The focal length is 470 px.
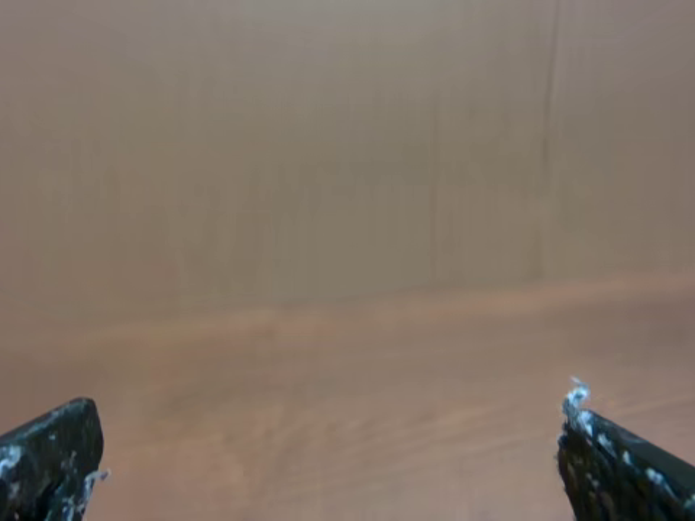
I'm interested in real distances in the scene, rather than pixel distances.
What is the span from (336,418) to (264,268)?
0.28 metres

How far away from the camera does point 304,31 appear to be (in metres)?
0.54

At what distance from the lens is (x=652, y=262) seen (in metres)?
0.67

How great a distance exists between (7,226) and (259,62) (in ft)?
1.27

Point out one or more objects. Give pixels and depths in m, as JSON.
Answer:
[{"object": "back wall", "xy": [307, 145], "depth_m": 0.587}]

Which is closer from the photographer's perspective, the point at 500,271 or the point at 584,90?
the point at 584,90

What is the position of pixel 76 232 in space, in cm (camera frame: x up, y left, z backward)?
(3.7, 35.4, -60.3)

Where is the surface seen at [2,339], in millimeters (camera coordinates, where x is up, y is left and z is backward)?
(-105, 460, -611)

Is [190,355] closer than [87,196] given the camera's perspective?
Yes

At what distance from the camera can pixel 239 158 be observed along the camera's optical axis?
0.59 metres

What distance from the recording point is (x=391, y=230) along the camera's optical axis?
0.63 m

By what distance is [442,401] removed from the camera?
428mm

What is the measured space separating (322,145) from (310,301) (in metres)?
0.21

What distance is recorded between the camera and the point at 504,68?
1.875 feet

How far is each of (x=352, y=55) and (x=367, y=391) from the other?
38.2 cm

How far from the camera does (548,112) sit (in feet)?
1.95

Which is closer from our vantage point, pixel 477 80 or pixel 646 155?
pixel 477 80

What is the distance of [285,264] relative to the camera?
63.6 centimetres
